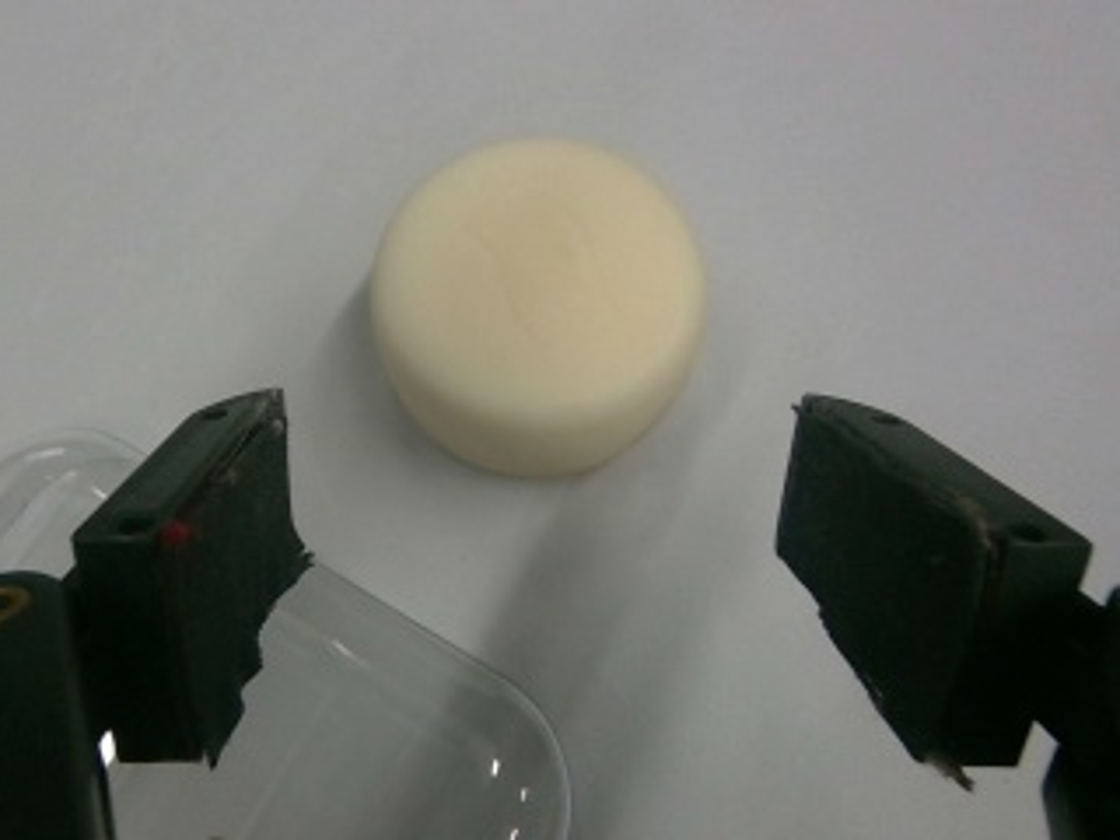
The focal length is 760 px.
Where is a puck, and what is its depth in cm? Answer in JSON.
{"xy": [537, 302], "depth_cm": 13.8}
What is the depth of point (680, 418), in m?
0.168
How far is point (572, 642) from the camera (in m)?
0.154
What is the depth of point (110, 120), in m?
0.204
